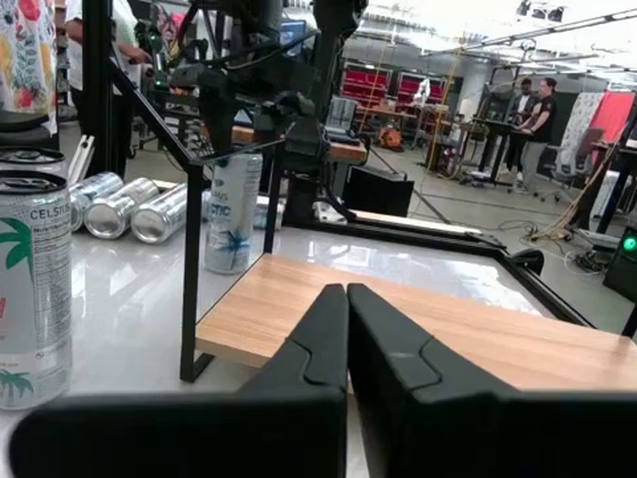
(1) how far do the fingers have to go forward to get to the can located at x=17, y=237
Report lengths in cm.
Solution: 14.0
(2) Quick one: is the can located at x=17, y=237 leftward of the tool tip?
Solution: Yes
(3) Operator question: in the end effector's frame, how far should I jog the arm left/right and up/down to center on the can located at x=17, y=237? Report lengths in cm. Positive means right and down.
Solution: [-18.2, 3.2]
